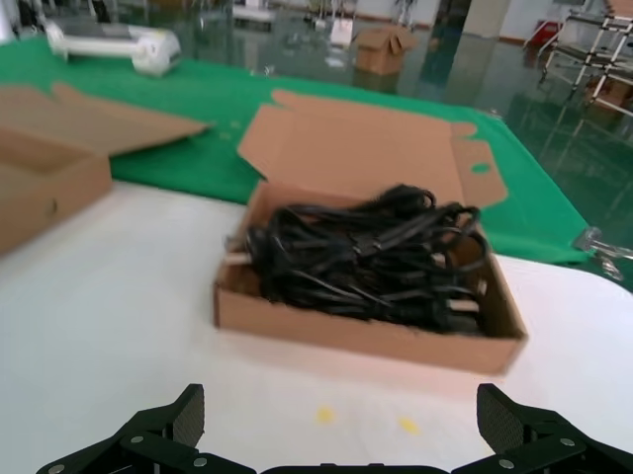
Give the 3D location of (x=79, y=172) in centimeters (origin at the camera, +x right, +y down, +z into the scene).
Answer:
(-25.5, -7.1, 41.0)

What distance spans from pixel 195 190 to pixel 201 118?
22.7 cm

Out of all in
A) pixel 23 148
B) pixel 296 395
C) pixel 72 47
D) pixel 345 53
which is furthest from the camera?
pixel 345 53

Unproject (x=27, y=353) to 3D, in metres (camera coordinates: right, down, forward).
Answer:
(-0.215, 0.084, 0.282)

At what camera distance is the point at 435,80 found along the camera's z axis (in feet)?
11.495

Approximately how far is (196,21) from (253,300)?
4842 mm

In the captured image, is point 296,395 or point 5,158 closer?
point 296,395

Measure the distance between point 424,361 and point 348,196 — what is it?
0.189 m

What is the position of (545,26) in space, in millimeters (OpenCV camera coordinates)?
(2927, -2751, 4937)

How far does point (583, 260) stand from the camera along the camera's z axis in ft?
1.572

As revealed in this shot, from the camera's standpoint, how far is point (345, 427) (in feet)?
0.876

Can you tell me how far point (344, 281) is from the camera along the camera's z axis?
330 mm

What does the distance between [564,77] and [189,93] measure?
465.4 cm

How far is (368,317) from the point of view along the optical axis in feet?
1.065

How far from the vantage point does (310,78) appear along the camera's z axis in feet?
10.202

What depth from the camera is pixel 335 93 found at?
2.834ft

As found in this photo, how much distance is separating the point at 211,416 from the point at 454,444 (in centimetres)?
16.9

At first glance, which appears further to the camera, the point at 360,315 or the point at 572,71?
the point at 572,71

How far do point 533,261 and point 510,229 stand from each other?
2.01 inches

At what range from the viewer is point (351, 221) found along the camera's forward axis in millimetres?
391

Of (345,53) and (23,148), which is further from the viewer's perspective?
(345,53)

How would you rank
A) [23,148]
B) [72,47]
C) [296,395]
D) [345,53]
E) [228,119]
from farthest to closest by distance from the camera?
[345,53], [72,47], [228,119], [23,148], [296,395]

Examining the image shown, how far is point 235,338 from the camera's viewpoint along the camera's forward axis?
1.041ft
